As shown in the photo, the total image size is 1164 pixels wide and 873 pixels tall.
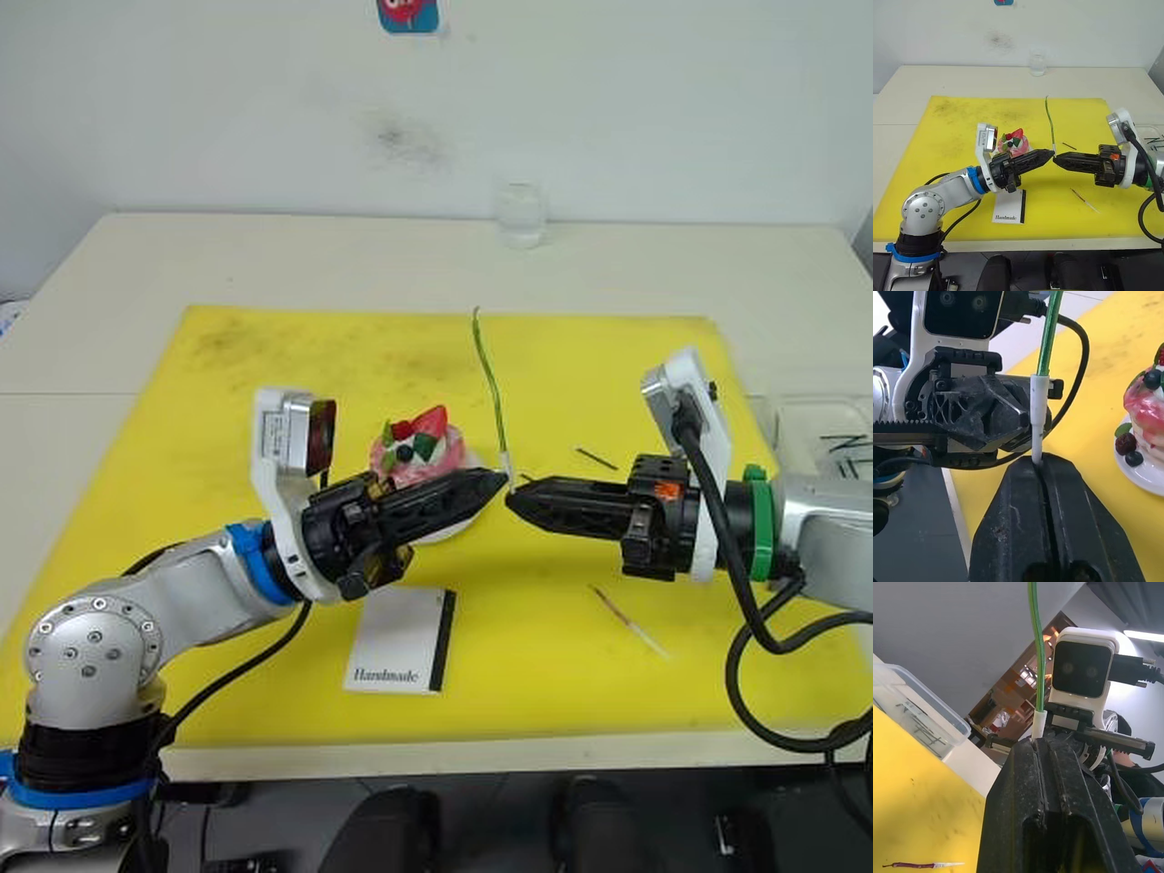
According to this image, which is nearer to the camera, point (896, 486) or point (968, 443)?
point (968, 443)

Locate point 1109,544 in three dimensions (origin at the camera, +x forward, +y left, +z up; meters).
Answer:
(0.064, -0.018, -0.021)

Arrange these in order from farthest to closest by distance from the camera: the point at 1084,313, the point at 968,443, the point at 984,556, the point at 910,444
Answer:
the point at 1084,313 → the point at 910,444 → the point at 968,443 → the point at 984,556

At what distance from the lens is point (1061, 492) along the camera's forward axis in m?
0.073

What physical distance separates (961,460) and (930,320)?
0.080 metres

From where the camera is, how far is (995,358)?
17.9 centimetres

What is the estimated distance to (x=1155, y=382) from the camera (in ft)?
0.738

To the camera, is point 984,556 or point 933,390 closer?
point 984,556

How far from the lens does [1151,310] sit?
17.38 inches

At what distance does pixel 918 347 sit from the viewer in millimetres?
182

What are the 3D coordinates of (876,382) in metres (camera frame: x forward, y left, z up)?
(0.269, 0.123, 0.047)

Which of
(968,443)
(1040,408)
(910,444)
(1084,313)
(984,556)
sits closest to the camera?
(984,556)

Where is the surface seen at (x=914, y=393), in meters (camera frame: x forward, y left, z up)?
(0.185, 0.061, 0.025)

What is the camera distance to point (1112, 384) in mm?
373

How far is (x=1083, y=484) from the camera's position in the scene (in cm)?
7.7

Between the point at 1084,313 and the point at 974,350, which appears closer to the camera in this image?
the point at 974,350

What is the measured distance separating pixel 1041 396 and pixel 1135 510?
20.3 centimetres

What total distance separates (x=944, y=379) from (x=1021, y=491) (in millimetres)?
107

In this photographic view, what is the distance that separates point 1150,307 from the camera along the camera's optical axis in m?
0.449

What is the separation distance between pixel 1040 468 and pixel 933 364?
11.3cm

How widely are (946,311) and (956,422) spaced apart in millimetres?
74

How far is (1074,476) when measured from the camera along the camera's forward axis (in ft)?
0.259

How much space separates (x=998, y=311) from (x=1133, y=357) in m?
0.258
